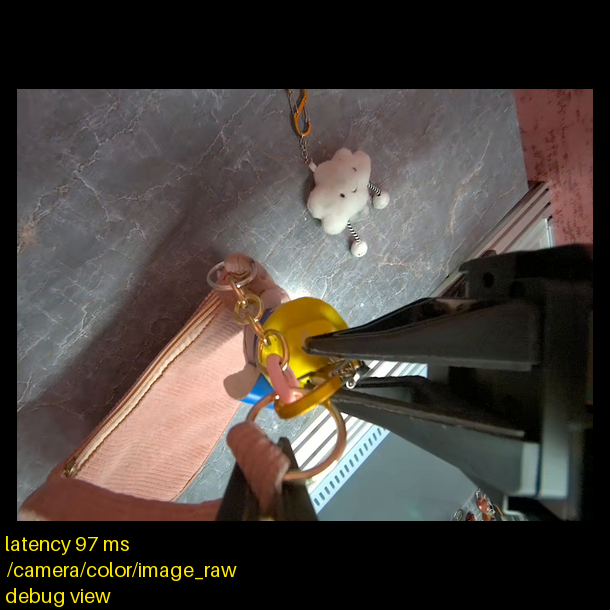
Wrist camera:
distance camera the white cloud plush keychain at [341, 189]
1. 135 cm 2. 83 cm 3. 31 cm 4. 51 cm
3
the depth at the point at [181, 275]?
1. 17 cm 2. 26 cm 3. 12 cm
2
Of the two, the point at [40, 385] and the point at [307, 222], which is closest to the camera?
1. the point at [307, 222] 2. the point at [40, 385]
2
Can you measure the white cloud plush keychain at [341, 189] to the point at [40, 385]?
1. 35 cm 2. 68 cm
1
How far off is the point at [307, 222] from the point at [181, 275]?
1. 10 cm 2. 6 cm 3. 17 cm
3
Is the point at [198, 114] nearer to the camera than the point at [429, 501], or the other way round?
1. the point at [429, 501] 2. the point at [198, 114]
2
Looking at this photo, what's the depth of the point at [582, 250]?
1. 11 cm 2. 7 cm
1
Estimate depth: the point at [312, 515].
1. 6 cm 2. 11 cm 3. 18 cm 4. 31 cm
1
